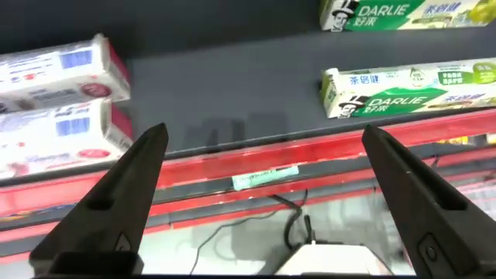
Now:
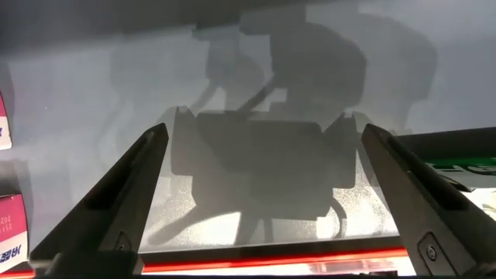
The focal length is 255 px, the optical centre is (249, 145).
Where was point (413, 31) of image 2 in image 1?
[323, 47]
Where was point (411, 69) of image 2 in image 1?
[325, 61]
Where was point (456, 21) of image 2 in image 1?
[339, 44]
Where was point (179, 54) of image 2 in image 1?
[221, 57]
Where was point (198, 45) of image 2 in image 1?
[230, 53]
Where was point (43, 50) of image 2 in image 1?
[151, 57]
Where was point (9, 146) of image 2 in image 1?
[129, 98]
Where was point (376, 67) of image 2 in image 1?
[310, 60]
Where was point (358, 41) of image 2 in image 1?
[301, 51]
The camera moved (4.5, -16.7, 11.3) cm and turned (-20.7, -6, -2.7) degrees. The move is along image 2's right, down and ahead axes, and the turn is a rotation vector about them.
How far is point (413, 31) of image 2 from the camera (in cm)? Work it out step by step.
In image 1: (323, 47)
Lens distortion: small
With the camera's turn undone = (323, 47) rotated by (20.7, 6, 2.7) degrees = (385, -85)
Parallax in y = -85 - 31 = -116 px
Pixels from centre = -85 - 145 = -230 px
Depth = (focal length · move down - pixels from centre · move ahead) / parallax = (255 · (-16.7) - (-230) · 11.3) / (-116) = (-4258.5 - (-2599)) / (-116) = -1659.5 / (-116) = 14.3 cm
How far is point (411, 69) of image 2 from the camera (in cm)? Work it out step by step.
In image 1: (325, 61)
Lens distortion: small
With the camera's turn undone = (325, 61) rotated by (20.7, 6, 2.7) degrees = (384, -62)
Parallax in y = -62 - 69 = -131 px
Pixels from centre = -62 - 145 = -207 px
Depth = (focal length · move down - pixels from centre · move ahead) / parallax = (255 · (-16.7) - (-207) · 11.3) / (-131) = (-4258.5 - (-2339.1)) / (-131) = -1919.4 / (-131) = 14.7 cm
